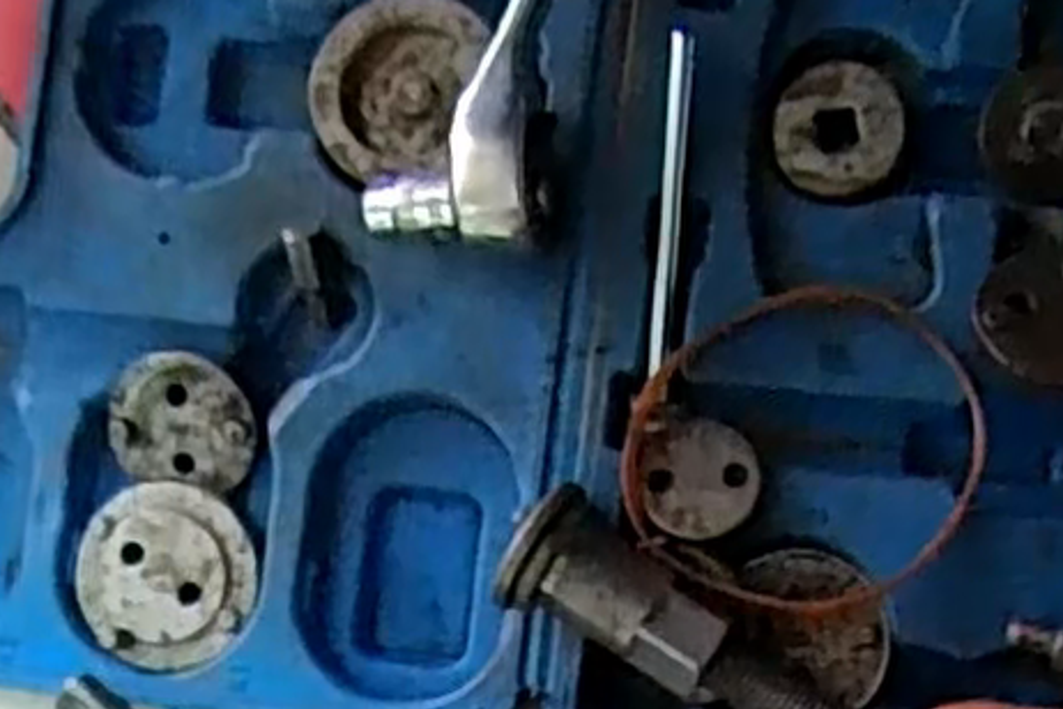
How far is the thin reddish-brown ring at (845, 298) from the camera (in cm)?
38.6
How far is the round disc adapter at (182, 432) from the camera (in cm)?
42.5
